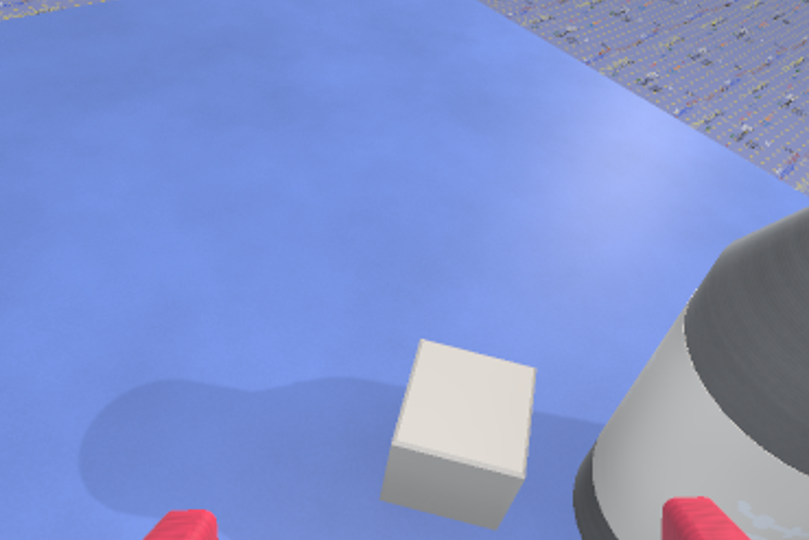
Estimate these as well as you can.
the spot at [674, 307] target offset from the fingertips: right 78 millimetres / up 9 millimetres / forward 115 millimetres
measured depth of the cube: 135 millimetres
